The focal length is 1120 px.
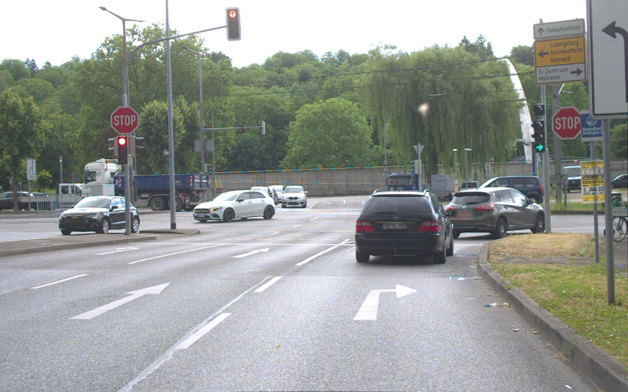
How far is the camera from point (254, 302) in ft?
47.4

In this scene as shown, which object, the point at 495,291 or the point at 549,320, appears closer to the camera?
the point at 549,320

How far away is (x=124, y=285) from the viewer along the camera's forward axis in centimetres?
1683

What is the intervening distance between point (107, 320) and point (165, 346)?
7.00 ft

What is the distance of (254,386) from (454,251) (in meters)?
17.1

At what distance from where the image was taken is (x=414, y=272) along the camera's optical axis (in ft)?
65.9

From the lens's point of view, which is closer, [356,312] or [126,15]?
[356,312]

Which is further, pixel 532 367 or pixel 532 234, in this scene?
pixel 532 234

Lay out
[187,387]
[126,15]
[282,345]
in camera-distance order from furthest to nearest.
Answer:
[126,15], [282,345], [187,387]

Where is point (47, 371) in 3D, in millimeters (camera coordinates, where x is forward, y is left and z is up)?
(9022, 2125, -1435)

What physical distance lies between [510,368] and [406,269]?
11637 mm

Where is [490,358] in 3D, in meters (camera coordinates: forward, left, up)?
(9.77, -1.56, -1.44)

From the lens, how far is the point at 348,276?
18.9 meters

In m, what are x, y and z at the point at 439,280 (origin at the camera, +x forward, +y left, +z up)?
(18.06, -2.05, -1.41)

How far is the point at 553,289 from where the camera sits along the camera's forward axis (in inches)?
559

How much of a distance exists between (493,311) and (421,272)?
6518 mm

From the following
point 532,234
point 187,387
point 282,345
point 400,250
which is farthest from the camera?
point 532,234

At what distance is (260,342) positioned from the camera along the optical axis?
10.6 metres

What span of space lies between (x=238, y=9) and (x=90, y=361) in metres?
26.1

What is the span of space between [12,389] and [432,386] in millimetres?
3104

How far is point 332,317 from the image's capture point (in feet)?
41.9

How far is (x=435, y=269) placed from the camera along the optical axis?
68.6 feet

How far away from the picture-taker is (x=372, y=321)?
12.3 m
